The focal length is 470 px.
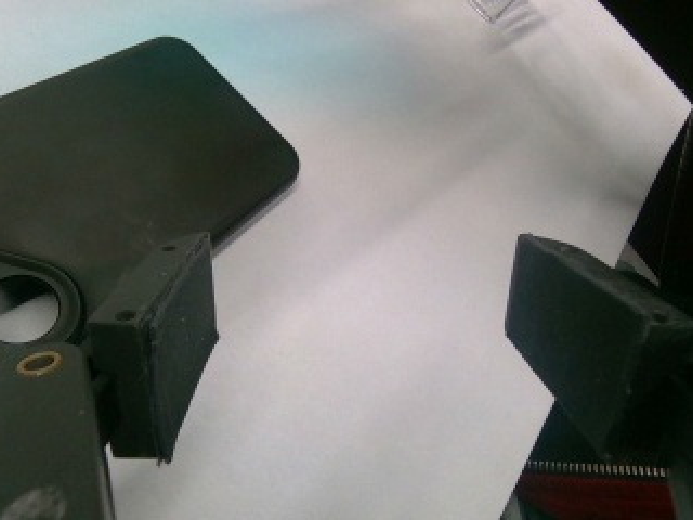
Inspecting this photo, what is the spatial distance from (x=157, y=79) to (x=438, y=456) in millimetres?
174

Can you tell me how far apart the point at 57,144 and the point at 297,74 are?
12.0cm

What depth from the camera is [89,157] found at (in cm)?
14.2

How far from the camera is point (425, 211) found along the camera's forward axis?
22.9 centimetres

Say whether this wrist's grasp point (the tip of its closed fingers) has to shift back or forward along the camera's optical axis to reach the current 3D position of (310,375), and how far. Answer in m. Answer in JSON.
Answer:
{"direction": "forward", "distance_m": 0.051}

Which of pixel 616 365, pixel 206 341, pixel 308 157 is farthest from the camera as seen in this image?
pixel 308 157

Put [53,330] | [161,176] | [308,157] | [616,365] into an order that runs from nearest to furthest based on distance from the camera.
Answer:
1. [616,365]
2. [53,330]
3. [161,176]
4. [308,157]

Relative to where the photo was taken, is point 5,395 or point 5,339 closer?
point 5,395

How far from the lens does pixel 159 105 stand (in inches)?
6.46

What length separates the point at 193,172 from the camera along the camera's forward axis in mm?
160

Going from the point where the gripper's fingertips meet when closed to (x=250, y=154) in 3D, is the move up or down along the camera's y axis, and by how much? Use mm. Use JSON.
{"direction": "up", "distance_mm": 42}

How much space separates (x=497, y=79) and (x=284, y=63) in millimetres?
166

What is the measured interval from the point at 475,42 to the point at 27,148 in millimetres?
292

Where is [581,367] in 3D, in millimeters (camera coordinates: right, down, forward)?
(41, 19, 84)

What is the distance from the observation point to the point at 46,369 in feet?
0.203

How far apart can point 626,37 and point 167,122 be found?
19.90 inches

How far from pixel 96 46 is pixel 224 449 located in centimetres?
15.5

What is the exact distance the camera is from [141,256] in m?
0.138

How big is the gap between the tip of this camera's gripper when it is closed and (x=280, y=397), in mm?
65

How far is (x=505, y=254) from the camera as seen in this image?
9.73 inches

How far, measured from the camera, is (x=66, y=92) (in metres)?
0.148

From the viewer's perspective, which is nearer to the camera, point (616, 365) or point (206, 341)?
point (616, 365)

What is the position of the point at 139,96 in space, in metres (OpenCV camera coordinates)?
(-0.073, -0.058, 0.161)

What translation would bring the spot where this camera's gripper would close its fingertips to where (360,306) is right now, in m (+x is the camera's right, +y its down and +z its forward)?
(0.003, 0.016, 0.074)

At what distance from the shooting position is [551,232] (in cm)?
27.7

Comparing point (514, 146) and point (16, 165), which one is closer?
point (16, 165)

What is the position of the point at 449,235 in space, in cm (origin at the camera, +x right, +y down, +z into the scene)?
(4.9, -1.2, 23.1)
